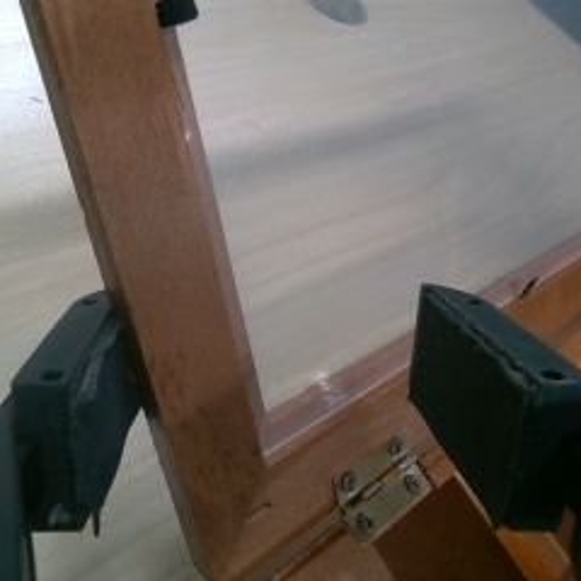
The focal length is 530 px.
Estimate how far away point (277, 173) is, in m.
0.237
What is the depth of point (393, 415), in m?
0.109
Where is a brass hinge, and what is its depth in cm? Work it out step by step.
Pixel: (381, 487)
Edges: (358, 460), (399, 517)
Span in pixels = √((399 − 358)² + (517 − 460)²) = 70 px
Real span ≈ 1.4 cm
Distance = focal length × real span ÷ span in pixels = 530 × 1.4 ÷ 70 = 10.6 cm
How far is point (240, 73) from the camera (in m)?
0.267
